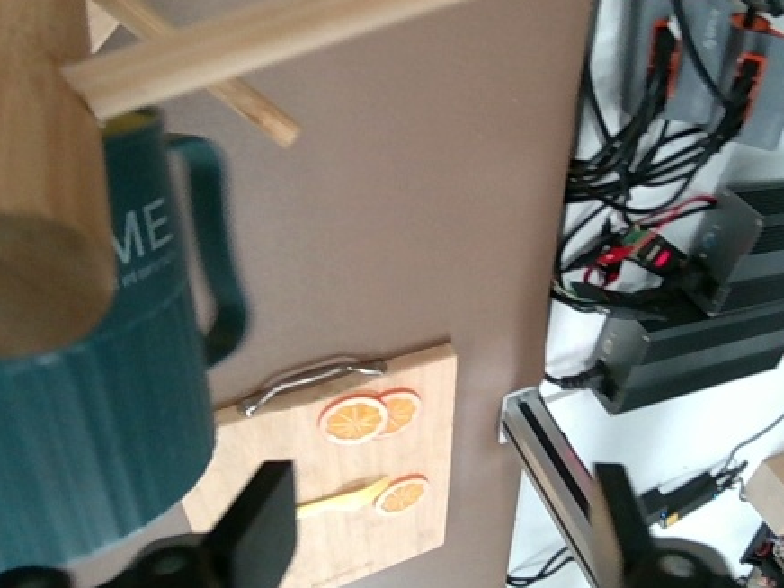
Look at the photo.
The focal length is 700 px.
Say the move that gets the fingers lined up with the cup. 81 millimeters to the left; 31 millimeters up
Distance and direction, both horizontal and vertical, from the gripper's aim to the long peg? 19 millimeters to the left; 105 millimeters up
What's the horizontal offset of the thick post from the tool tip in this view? 50 millimeters to the left
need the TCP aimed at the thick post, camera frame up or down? up
